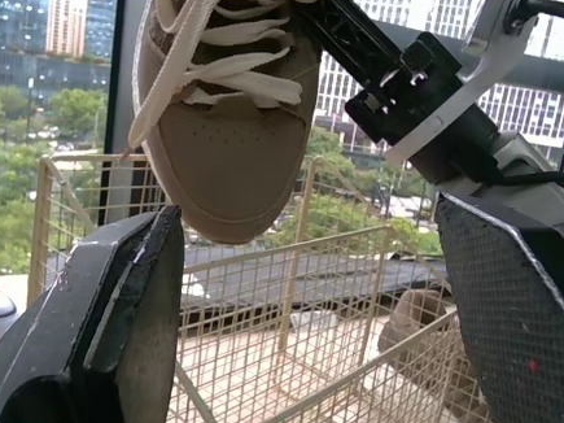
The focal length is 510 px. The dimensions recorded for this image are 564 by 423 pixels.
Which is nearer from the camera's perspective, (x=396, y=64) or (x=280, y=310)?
(x=396, y=64)

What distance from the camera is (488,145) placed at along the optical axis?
0.793 ft

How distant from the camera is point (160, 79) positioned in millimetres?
183

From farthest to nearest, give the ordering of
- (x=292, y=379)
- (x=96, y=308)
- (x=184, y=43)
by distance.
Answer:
(x=292, y=379), (x=184, y=43), (x=96, y=308)

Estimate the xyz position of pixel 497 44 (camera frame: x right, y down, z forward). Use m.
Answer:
(0.092, -0.071, 0.218)

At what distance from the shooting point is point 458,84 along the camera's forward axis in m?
0.231

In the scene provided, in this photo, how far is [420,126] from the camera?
23.3 centimetres

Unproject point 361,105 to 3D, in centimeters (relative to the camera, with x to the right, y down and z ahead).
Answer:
(3.8, -5.1, 24.3)

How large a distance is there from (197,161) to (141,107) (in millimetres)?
35

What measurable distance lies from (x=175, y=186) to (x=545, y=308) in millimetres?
166

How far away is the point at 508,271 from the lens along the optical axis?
7.9 centimetres

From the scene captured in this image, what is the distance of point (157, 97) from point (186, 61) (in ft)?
0.055

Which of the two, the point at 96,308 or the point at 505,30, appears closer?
the point at 96,308

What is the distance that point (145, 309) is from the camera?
7.0 cm

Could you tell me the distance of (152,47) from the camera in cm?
20.1

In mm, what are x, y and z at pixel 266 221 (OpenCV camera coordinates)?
(-7, 4, 233)

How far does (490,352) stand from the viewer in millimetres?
85

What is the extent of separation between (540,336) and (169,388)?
5.5 centimetres

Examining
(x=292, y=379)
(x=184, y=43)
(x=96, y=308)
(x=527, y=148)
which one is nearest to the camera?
(x=96, y=308)

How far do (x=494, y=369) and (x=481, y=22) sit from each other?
0.578 ft

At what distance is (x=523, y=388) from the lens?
76mm

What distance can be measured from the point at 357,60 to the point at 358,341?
1.068 feet

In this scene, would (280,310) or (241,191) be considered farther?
(280,310)
